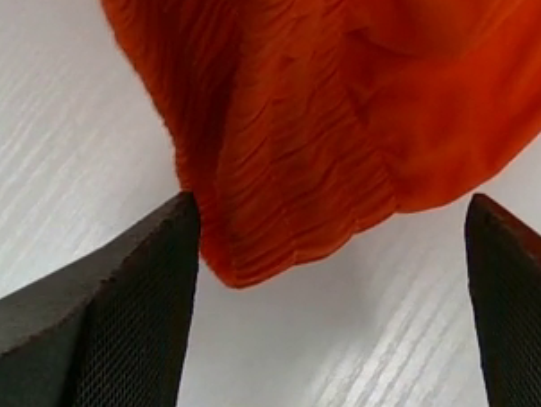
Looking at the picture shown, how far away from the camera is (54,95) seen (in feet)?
0.724

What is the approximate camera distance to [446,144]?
0.584 ft

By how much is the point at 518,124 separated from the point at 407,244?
2.12 inches

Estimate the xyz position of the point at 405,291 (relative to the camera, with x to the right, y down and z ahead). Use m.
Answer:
(0.043, 0.028, 0.221)

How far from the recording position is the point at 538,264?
0.102 meters

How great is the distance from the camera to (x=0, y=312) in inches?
3.49

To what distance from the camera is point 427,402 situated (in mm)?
218

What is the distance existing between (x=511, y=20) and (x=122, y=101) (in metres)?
0.118

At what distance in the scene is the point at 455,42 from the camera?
16.4cm

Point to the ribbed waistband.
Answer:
(289, 113)

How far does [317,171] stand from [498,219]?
4.9cm

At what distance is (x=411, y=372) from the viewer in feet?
0.718

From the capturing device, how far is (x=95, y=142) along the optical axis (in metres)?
0.220

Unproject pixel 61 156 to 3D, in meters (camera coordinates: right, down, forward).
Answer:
(-0.063, -0.014, 0.219)
